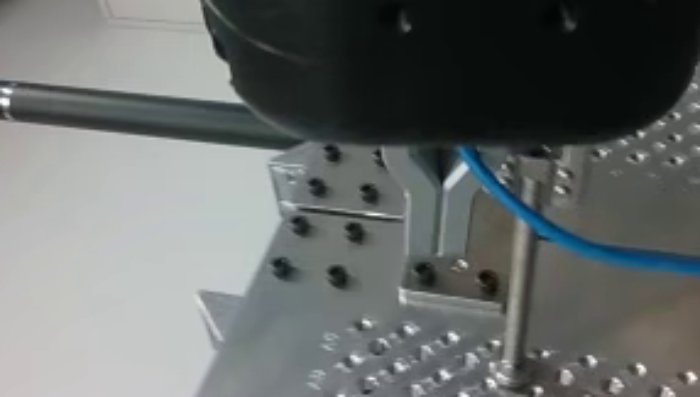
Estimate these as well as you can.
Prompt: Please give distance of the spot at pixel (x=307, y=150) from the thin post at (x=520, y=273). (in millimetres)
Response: Approx. 211 millimetres

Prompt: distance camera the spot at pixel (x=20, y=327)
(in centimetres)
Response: Approx. 126.4 centimetres

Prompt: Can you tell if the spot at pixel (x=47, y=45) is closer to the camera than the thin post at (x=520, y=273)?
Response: No

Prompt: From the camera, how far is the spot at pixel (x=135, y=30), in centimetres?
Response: Approx. 188.1 centimetres

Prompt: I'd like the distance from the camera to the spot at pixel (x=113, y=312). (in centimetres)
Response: Approx. 126.9 centimetres

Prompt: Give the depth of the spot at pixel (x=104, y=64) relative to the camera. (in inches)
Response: Approx. 70.4 inches

